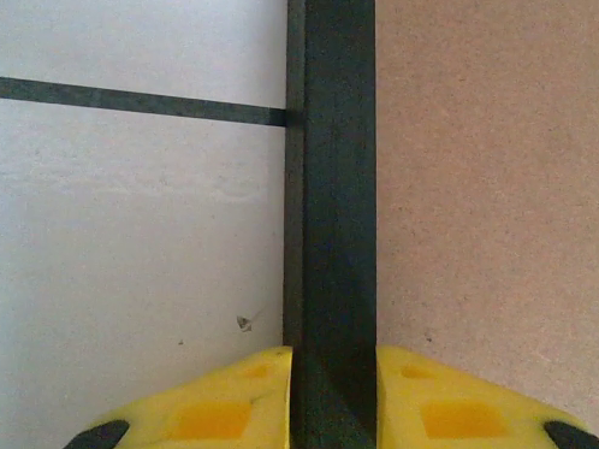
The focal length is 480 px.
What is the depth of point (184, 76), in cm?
9.7
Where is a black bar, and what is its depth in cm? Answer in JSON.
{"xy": [330, 288], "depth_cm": 8.8}
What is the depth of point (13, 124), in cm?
8.6
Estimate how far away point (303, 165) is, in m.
0.089
